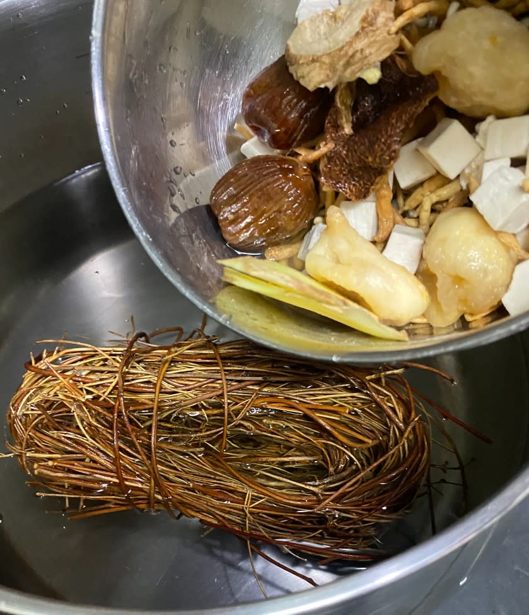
the golden translucent dried piece at (303, 294) maximum length (cm): 6
the dried herb bundle at (226, 439) estimated length (cm): 16
breadth of the shiny brown dried date at (264, 202) (cm): 3
the dried herb bundle at (226, 439) est. width (cm): 7
nearest pick (the dried herb bundle at (226, 439), the golden translucent dried piece at (303, 294)): golden translucent dried piece
